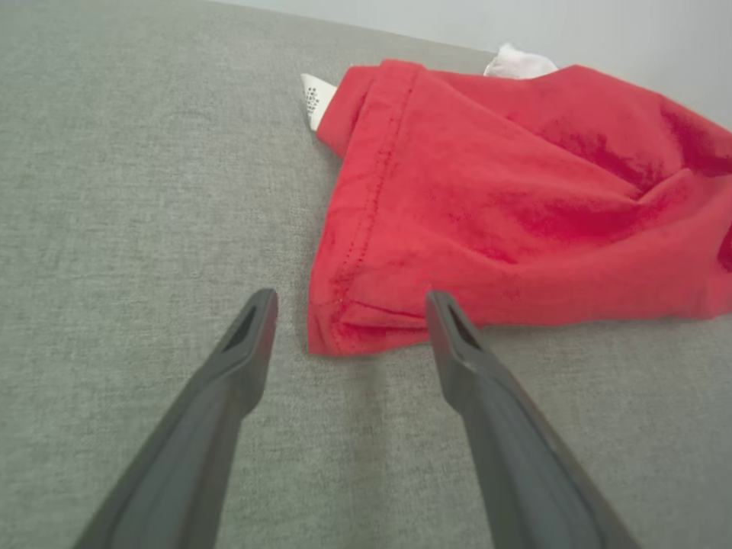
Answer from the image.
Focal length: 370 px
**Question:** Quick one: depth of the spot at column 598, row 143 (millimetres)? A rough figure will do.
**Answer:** Somewhere near 235 millimeters.

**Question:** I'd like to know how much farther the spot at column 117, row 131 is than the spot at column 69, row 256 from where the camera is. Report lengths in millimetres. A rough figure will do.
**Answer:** Just about 40 millimeters.

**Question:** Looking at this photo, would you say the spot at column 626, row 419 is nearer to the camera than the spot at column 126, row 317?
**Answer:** no

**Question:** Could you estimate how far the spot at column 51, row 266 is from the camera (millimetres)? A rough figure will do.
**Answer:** Somewhere near 119 millimeters.

